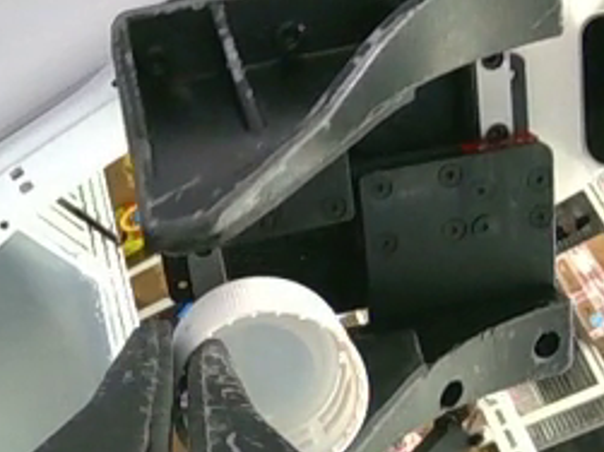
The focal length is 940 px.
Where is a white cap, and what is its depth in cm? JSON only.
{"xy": [297, 364], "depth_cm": 15.4}
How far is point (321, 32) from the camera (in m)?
0.213
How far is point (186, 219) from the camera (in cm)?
15.0
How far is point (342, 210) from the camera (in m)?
0.235
